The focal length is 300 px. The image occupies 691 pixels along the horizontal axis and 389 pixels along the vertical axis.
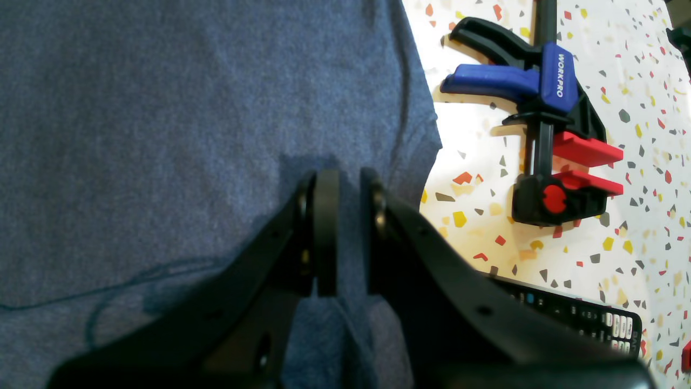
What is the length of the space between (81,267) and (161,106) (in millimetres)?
105

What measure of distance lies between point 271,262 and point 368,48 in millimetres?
219

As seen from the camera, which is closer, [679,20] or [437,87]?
[437,87]

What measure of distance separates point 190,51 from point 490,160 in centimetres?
24.9

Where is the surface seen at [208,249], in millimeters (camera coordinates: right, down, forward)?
(-86, 34, 184)

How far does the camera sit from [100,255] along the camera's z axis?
0.167m

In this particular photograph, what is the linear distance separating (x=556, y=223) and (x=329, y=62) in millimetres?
223

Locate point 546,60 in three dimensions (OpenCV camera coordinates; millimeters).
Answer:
(175, -118, 258)

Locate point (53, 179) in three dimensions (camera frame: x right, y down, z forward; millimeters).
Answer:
(-166, -9, 166)

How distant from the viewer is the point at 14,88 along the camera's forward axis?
0.167m

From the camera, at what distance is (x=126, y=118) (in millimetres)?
182

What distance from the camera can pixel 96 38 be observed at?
18.5 centimetres

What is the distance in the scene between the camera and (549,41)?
0.866 feet

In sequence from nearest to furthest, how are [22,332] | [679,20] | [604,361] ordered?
[604,361] < [22,332] < [679,20]

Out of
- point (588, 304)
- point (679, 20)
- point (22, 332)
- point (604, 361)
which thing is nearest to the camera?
point (604, 361)

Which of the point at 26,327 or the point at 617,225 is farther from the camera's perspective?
the point at 617,225

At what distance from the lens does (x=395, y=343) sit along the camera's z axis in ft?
0.688

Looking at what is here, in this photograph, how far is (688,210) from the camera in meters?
0.317

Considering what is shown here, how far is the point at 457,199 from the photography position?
9.53 inches

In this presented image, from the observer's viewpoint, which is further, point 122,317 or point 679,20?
point 679,20

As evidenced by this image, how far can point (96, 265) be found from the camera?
0.166 m

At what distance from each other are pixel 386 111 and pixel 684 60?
418 mm

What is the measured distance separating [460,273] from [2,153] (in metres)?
0.240
